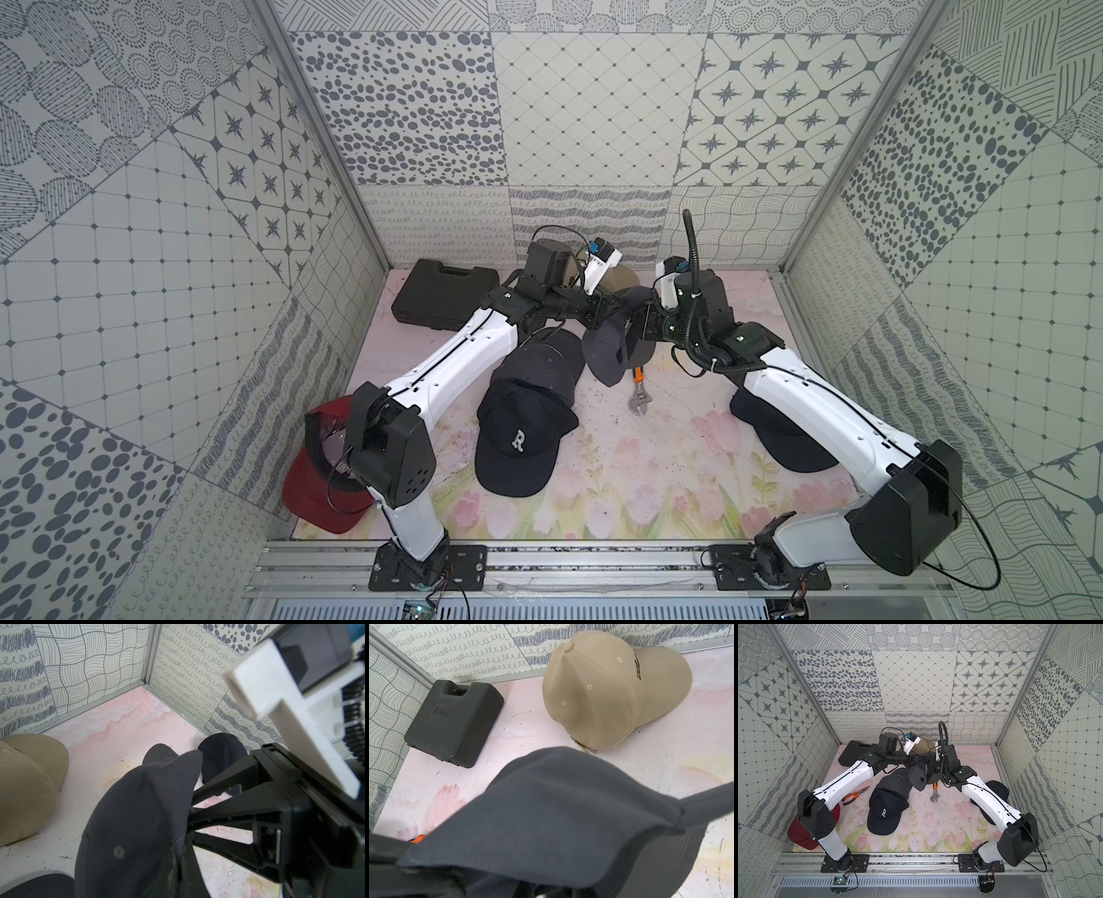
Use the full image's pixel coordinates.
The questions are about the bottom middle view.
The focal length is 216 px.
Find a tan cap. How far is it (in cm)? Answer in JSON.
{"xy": [609, 691], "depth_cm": 31.7}
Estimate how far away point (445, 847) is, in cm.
6.8
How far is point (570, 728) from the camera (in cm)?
38.3
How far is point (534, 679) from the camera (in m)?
0.536
